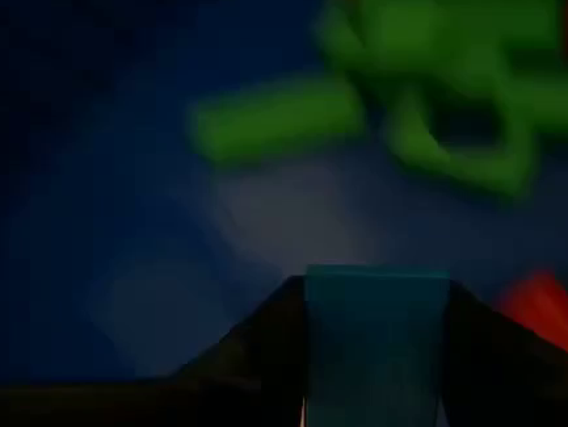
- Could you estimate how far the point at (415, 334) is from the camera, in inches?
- Looks like 3.4 in.
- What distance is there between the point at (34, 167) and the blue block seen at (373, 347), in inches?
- Approximately 10.6 in.
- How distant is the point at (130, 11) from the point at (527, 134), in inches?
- Looks like 8.9 in.
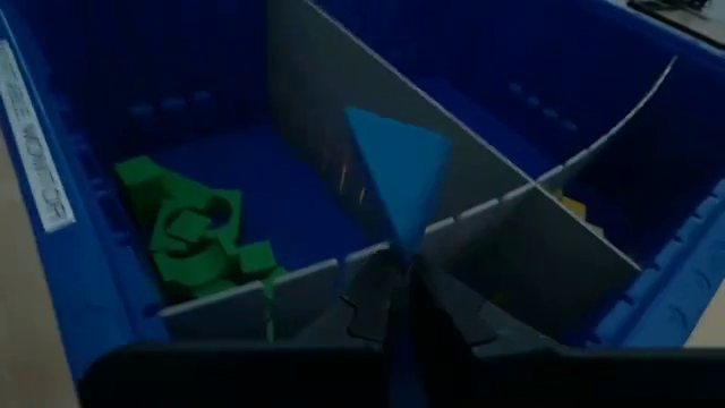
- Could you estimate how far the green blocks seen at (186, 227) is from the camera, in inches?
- Looks like 13.1 in.
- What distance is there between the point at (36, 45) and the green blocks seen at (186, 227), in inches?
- Approximately 6.9 in.
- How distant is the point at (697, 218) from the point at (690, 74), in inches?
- Looks like 10.7 in.
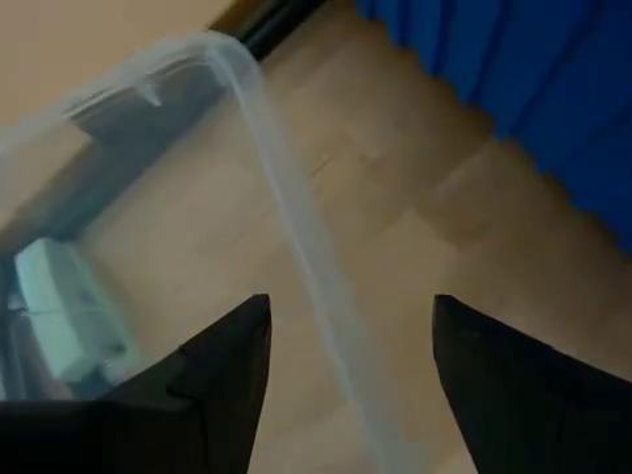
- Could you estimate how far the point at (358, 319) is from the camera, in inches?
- Looks like 11.1 in.
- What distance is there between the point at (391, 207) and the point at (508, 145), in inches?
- Approximately 3.3 in.
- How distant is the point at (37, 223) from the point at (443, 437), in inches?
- Looks like 14.1 in.
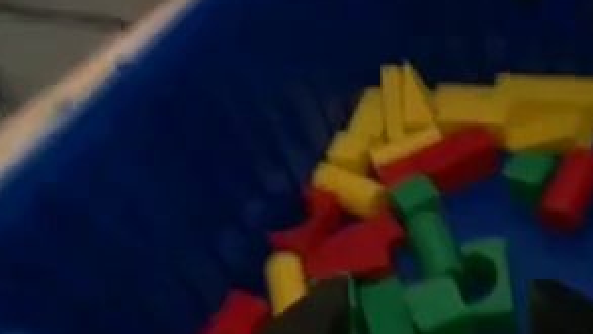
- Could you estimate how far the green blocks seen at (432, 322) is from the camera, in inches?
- Looks like 14.9 in.
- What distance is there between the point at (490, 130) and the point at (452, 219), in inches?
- Approximately 3.1 in.
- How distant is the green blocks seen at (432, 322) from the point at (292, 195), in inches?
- Looks like 7.7 in.
